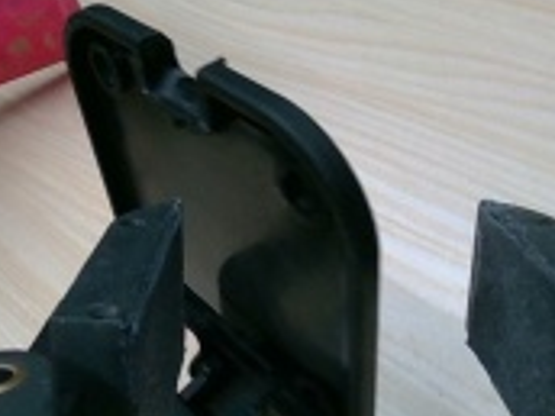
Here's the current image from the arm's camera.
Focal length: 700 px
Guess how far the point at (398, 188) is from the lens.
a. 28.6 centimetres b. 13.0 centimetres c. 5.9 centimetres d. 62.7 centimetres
a
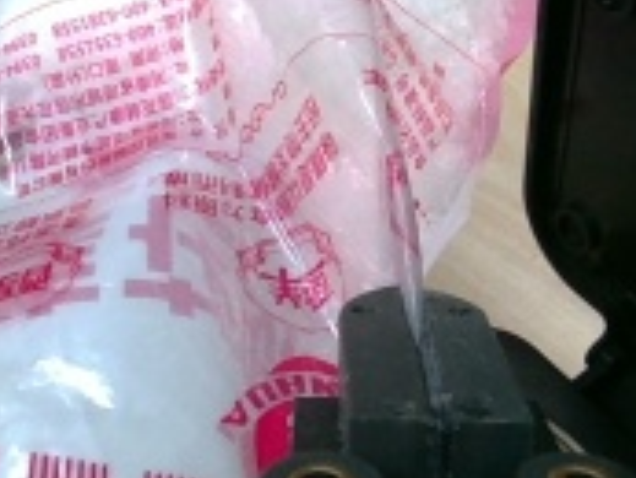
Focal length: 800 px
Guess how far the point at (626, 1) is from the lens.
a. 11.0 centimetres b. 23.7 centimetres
a
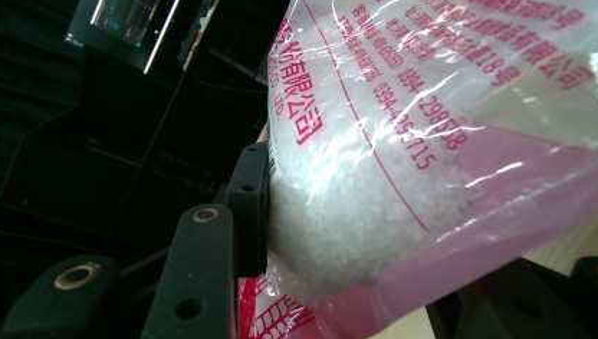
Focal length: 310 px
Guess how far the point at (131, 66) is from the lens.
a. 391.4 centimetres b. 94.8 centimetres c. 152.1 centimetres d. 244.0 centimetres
c
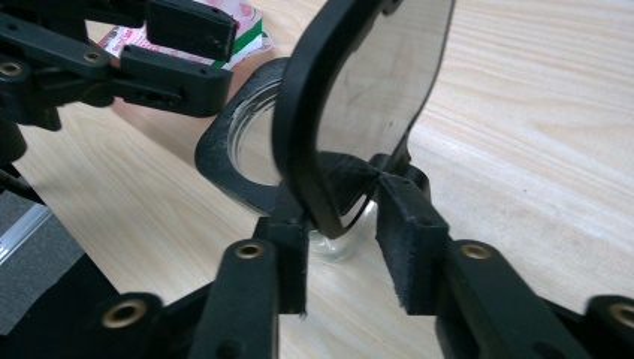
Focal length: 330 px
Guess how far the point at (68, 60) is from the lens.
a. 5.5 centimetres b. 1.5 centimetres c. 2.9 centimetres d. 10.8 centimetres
d
